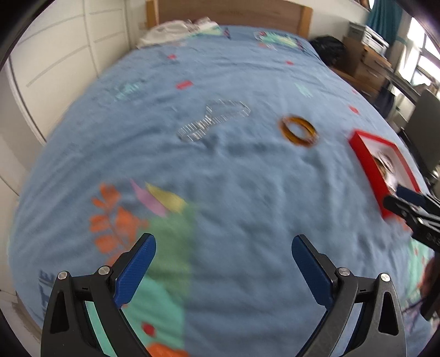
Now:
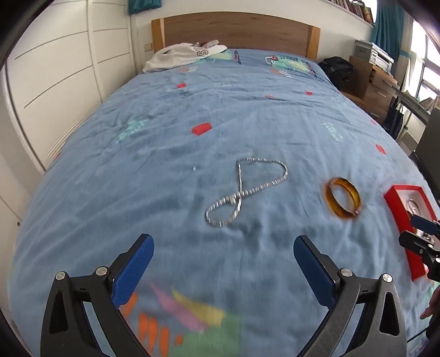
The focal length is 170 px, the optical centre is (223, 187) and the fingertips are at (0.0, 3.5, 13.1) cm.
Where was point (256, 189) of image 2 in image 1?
[221, 121]
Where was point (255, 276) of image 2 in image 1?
[211, 173]
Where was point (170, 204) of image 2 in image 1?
[153, 130]
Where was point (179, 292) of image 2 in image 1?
[150, 183]
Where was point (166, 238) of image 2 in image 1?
[146, 150]
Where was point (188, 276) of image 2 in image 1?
[160, 172]
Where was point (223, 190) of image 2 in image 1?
[193, 120]
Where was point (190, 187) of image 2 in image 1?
[169, 119]
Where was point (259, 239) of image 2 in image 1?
[216, 148]
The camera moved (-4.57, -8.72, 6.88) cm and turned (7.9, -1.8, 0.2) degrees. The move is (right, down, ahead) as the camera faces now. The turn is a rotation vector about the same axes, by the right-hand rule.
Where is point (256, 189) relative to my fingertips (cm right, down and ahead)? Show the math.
Match in image 1: (221, 121)
Lens distortion: too large to triangulate
Depth by eye ≈ 24.4 cm
Right of the camera = (x - centre x) × depth / focal length = (256 - 223) × 24.4 / 170 = 4.7 cm
Down from the camera = (y - centre y) × depth / focal length = (189 - 187) × 24.4 / 170 = 0.3 cm
From the fingertips = (right, down, depth) - fingertips = (4.7, 0.3, 24.4) - (0.0, 3.5, 13.1) = (4.7, -3.2, 11.3) cm
Between the fingers? no
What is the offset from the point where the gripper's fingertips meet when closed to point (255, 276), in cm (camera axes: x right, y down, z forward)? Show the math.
Match in image 1: (211, 173)
Lens distortion: too large to triangulate
Depth by eye ≈ 16.9 cm
Right of the camera ≈ 3.6 cm
Down from the camera ≈ 10.1 cm
From the fingertips = (right, down, depth) - fingertips = (3.6, 10.1, 16.9) - (0.0, 3.5, 13.1) = (3.6, 6.6, 3.8) cm
Between the fingers? no
